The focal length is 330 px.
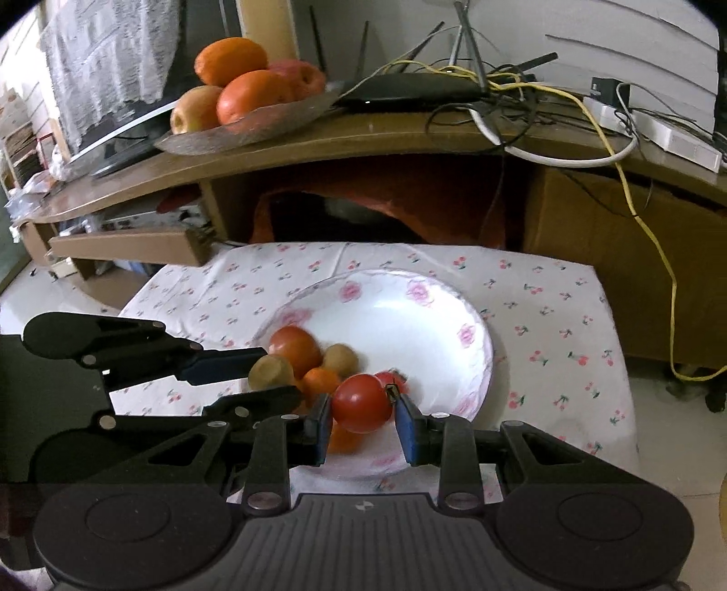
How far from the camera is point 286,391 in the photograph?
0.564 ft

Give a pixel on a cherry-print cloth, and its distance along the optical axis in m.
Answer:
(545, 309), 0.274 m

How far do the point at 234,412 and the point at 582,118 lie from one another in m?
0.547

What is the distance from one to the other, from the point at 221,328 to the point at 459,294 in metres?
0.235

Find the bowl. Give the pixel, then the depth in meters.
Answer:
(409, 291), 0.285 meters

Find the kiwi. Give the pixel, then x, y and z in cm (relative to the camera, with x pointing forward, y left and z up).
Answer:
(271, 371), at (18.1, 5.3, -2.8)

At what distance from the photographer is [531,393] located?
0.223 m

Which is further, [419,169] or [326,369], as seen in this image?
[419,169]

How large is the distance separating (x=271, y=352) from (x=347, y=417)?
11.8 centimetres

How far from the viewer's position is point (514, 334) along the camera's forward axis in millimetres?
262

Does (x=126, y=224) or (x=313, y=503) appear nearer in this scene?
(x=313, y=503)

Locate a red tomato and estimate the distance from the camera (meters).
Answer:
(362,403), 0.140 meters

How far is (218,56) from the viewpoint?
285 millimetres

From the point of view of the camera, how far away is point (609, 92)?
28.5 cm

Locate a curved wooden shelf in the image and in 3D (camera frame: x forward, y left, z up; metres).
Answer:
(363, 136), at (0.291, 0.002, 0.177)

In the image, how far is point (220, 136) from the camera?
0.295 meters

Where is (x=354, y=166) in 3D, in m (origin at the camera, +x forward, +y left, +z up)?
(0.427, 0.015, 0.210)

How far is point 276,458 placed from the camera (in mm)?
74

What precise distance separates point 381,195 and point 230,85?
22.2cm

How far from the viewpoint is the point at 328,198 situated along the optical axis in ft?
1.523

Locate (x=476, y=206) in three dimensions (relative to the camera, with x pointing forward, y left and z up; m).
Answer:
(0.439, -0.156, 0.161)

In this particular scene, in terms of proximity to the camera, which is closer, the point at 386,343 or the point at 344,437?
the point at 344,437
